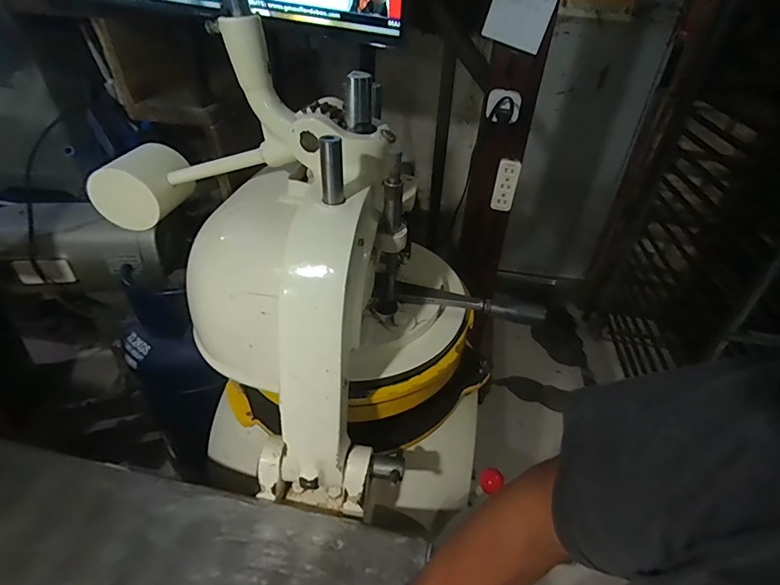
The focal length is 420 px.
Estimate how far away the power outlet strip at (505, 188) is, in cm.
85.9
